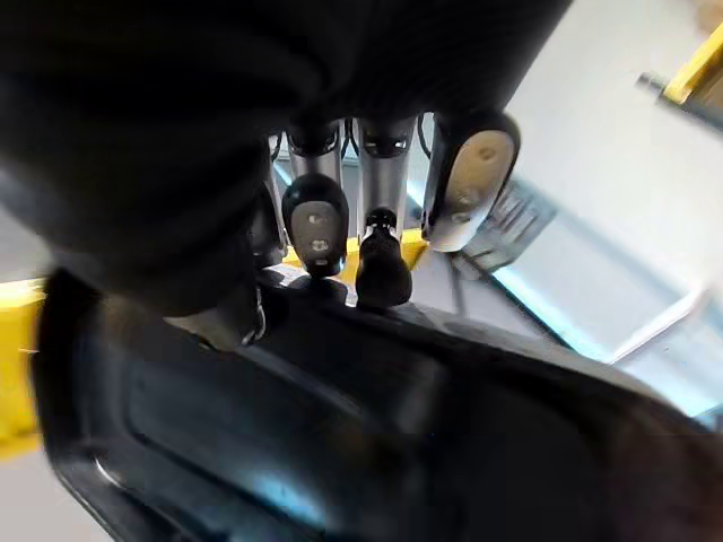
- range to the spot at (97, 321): 7.9 in.
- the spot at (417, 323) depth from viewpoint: 4.8 in.
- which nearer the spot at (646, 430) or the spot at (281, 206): The spot at (646, 430).
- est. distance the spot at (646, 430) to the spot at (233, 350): 4.4 in.
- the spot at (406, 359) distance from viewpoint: 4.5 in.
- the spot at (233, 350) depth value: 3.9 in.
